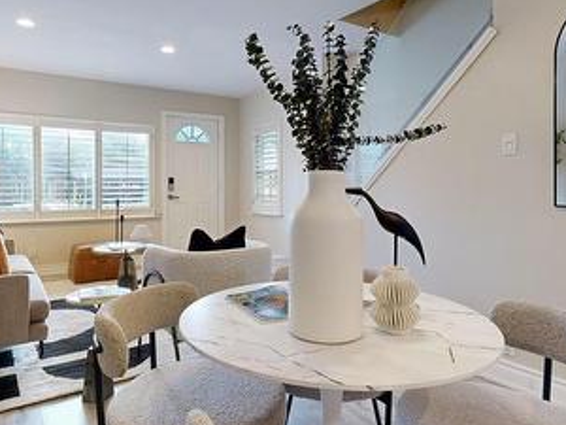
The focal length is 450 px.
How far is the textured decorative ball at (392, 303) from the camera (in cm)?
116.6
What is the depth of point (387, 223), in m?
1.284
